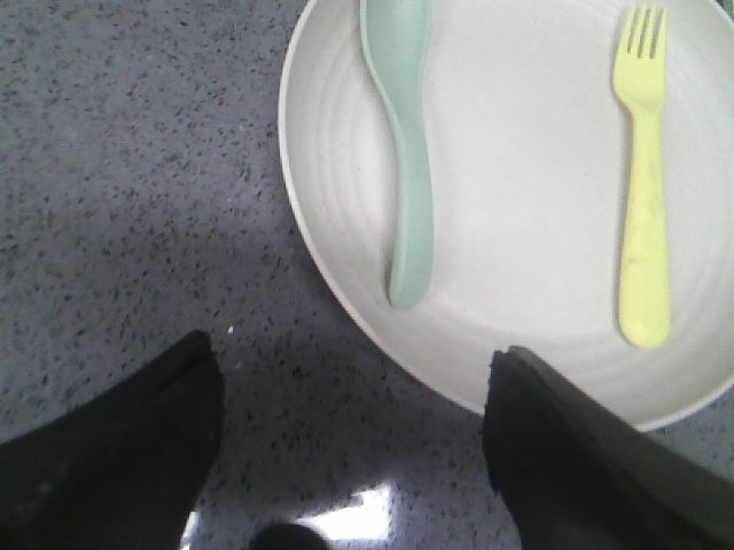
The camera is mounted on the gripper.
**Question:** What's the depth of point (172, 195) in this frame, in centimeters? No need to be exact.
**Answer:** roughly 22 centimeters

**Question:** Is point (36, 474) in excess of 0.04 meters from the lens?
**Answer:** yep

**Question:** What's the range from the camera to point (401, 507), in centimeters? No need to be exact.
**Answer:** roughly 21 centimeters

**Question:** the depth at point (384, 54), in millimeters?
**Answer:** roughly 237 millimeters

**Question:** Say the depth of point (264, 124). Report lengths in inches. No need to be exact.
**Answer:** roughly 9 inches

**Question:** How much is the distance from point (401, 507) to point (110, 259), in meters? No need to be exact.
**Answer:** roughly 0.14 meters

